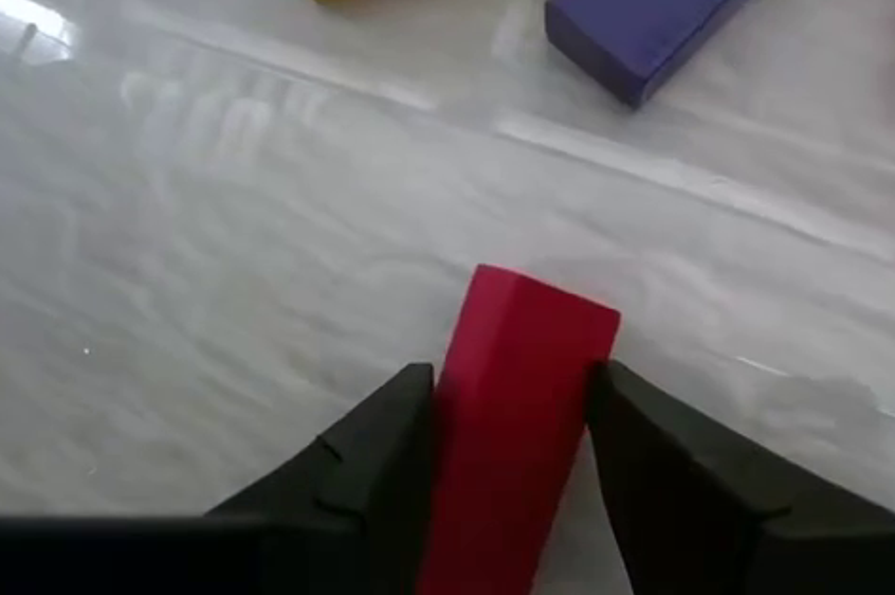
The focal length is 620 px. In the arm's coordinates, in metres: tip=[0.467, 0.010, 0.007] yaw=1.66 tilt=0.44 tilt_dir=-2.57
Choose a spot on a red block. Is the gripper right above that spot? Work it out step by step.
Red block: at (529, 324)
Where the gripper would land: (520, 389)
Error right in the picture ≈ 0.003 m
Error up in the picture ≈ 0.012 m
Picture right, in the arm's axes = (cos(yaw), sin(yaw)) = (cos(1.66), sin(1.66)) = (-0.089, 0.996)
Picture up, in the arm's axes = (-sin(yaw), cos(yaw)) = (-0.996, -0.089)
Move = error right × picture right + error up × picture up = 0.003 × (-0.089, 0.996) + 0.012 × (-0.996, -0.089) = (-0.012, 0.002) m
Target = tip + move = (0.467, 0.010) + (-0.012, 0.002) = (0.455, 0.012) m
Length of the move = √((-0.012)² + 0.002²) = 0.012 m
Lined up (within 0.02 m)? 0.012 < 0.02, so yes
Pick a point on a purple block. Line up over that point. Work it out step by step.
Purple block: at (660, 14)
Where the gripper would land: (520, 389)
Error right in the picture ≈ 0.024 m
Error up in the picture ≈ 0.062 m
Picture right, in the arm's axes = (cos(yaw), sin(yaw)) = (cos(1.66), sin(1.66)) = (-0.089, 0.996)
Picture up, in the arm's axes = (-sin(yaw), cos(yaw)) = (-0.996, -0.089)
Move = error right × picture right + error up × picture up = 0.024 × (-0.089, 0.996) + 0.062 × (-0.996, -0.089) = (-0.064, 0.018) m
Target = tip + move = (0.467, 0.010) + (-0.064, 0.018) = (0.403, 0.028) m
Length of the move = √((-0.064)² + 0.018²) = 0.066 m
Already lined up (within 0.02 m)? 0.066 ≥ 0.02, so no
